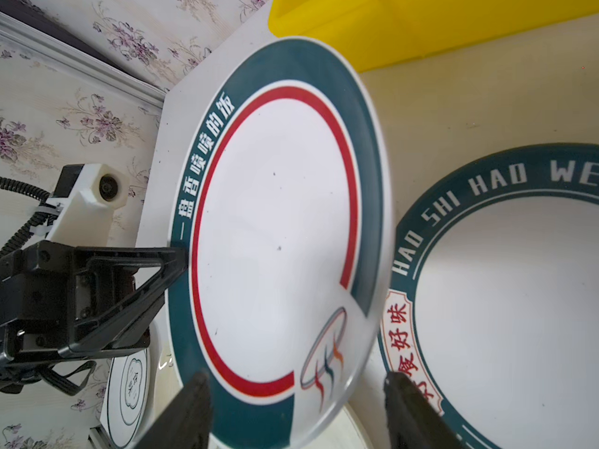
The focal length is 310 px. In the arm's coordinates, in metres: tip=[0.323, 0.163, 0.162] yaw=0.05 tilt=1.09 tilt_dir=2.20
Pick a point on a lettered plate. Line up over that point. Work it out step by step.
Lettered plate: pixel (283, 221)
Going straight down, the gripper lands at: (323, 382)
Offset right in the image ≈ -0.031 m
Offset up in the image ≈ 0.064 m
Image right, in the arm's axes = (cos(yaw), sin(yaw)) = (cos(0.05), sin(0.05)) = (0.999, 0.050)
Image up, in the arm's axes = (-sin(yaw), cos(yaw)) = (-0.050, 0.999)
Move = offset right × image right + offset up × image up = -0.031 × (0.999, 0.050) + 0.064 × (-0.050, 0.999) = (-0.034, 0.062) m
Target = tip + move = (0.323, 0.163) + (-0.034, 0.062) = (0.289, 0.225) m
Distance to move = √((-0.034)² + 0.062²) = 0.071 m
Already lined up (within 0.02 m)? 0.071 ≥ 0.02, so no
